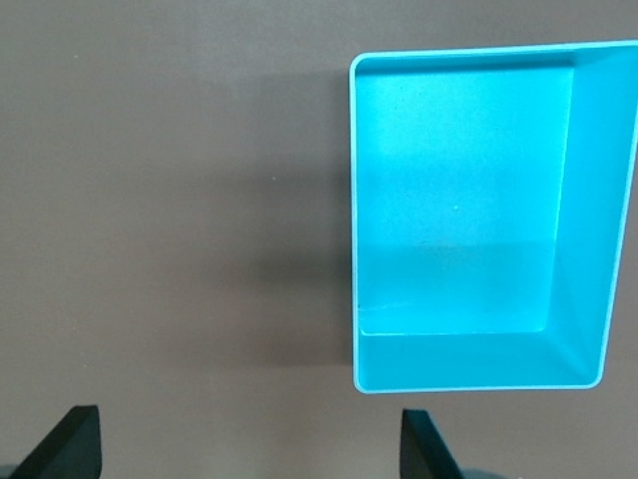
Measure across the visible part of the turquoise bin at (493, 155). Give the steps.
Physical size ≈ 25.4 cm
Opposite edges: (353, 219), (625, 215)
Size in the image = √((625 − 353)² + (219 − 215)²) = 272 px
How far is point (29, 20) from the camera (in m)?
0.517
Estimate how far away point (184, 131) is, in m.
0.543
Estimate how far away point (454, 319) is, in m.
0.589
